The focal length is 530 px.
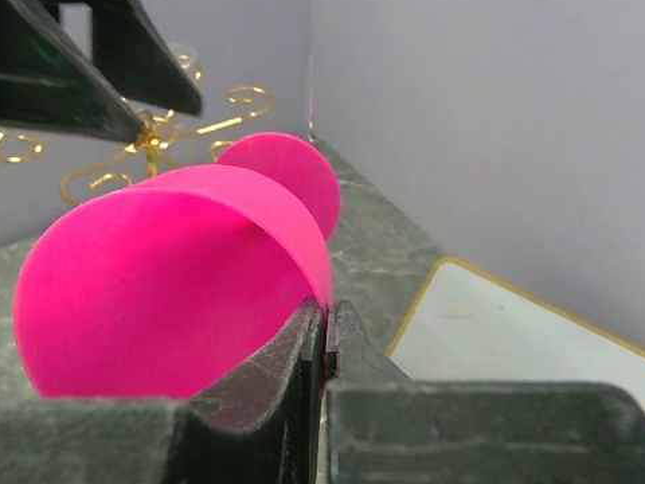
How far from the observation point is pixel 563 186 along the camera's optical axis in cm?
61.9

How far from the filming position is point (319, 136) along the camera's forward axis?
3.540 ft

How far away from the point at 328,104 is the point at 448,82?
32.9 centimetres

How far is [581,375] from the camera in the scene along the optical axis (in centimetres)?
58.0

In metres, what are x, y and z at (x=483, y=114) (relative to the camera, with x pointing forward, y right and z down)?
(0.687, 0.212, -0.167)

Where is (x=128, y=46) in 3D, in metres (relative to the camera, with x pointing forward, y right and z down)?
(0.339, -0.122, -0.123)

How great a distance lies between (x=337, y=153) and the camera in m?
1.038

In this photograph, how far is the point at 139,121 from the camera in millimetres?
268

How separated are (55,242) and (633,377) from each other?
0.609 meters

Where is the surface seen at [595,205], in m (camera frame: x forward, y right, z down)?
(0.589, 0.314, -0.042)

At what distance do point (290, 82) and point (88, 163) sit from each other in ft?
1.256

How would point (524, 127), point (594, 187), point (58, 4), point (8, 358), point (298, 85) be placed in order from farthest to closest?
point (298, 85) → point (8, 358) → point (524, 127) → point (594, 187) → point (58, 4)

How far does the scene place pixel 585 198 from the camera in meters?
0.599

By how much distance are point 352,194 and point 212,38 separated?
347mm

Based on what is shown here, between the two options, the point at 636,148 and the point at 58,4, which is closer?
the point at 58,4

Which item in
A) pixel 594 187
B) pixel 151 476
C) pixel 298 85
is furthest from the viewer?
pixel 298 85

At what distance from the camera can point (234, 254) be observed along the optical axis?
206 millimetres

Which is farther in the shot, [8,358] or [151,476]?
[8,358]

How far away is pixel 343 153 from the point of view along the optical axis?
40.37 inches

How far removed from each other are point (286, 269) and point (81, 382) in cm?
8.2

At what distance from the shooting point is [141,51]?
0.338 meters

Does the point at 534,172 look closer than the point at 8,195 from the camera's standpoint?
Yes

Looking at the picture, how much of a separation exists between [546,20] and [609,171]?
0.582ft
